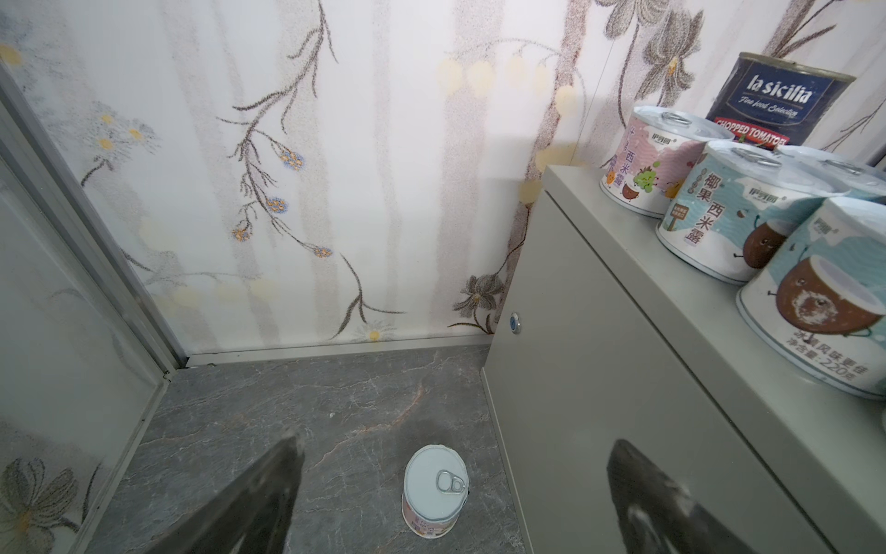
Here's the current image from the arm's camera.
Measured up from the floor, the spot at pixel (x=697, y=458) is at 29.7 cm.
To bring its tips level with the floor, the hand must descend 35.7 cm.
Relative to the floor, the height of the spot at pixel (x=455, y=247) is 17.3 cm.
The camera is 45.5 cm above the floor.
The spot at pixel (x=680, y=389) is 31.6 cm above the floor.
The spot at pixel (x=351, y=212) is 22.9 cm above the floor.
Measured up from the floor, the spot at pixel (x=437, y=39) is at 42.5 cm.
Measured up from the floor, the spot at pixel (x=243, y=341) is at 0.0 cm.
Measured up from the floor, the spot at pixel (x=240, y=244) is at 18.2 cm.
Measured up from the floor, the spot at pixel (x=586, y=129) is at 35.5 cm.
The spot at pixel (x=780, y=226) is 39.0 cm above the floor.
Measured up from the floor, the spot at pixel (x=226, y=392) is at 0.0 cm.
